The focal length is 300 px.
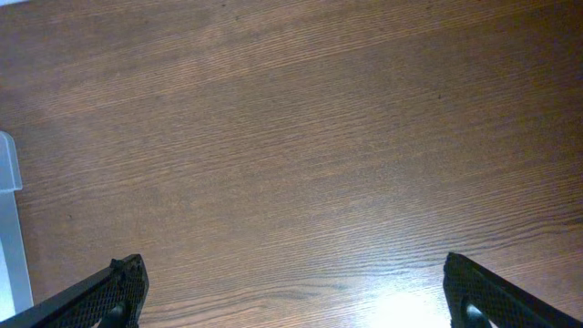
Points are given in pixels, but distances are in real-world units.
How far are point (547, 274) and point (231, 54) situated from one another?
45.8 cm

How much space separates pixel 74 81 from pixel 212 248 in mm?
261

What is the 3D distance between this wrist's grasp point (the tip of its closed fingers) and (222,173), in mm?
267

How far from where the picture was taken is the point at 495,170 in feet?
1.15

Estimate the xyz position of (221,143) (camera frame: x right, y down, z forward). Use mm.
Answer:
(-79, -23, 351)

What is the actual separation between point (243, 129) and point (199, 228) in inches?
4.98

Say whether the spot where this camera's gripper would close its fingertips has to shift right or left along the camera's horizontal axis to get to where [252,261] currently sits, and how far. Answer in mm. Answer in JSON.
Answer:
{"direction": "left", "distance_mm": 42}

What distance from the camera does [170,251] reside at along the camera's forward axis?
0.34m

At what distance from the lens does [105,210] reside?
0.35 metres

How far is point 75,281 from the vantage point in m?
0.34

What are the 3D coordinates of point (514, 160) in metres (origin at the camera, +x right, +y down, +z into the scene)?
(0.271, -0.002, 0.352)

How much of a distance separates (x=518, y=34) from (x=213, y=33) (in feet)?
1.23

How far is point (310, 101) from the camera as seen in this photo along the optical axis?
1.161 feet

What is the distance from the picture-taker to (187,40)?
0.36 metres

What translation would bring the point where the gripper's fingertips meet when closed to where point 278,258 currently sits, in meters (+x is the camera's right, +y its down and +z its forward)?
(-0.012, 0.076, 0.250)

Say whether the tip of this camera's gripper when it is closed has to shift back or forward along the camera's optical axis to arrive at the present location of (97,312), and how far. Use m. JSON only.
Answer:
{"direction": "back", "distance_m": 0.019}

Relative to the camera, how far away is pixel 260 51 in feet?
1.17

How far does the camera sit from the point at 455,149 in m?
0.35

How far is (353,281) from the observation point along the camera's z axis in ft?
1.13

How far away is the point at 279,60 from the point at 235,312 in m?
0.30

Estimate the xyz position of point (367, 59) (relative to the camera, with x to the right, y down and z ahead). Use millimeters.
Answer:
(95, -125, 357)

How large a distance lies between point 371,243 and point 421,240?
6.0 centimetres
